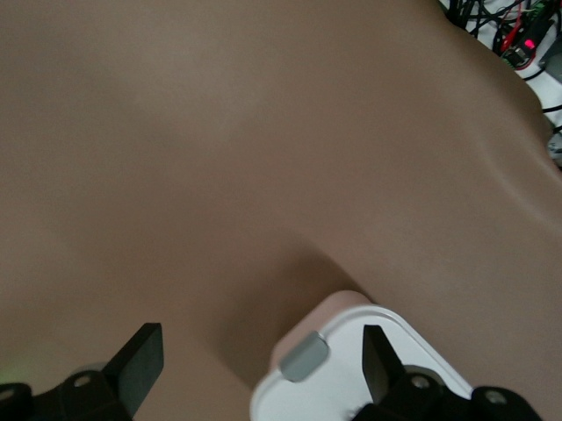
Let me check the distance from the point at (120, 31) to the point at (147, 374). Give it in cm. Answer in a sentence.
I'd say 53.9 cm.

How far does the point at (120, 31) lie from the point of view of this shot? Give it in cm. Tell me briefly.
Around 50.8 cm.

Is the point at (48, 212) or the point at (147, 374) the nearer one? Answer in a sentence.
The point at (147, 374) is closer.

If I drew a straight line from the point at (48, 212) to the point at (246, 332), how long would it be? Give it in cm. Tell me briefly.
37.3 cm

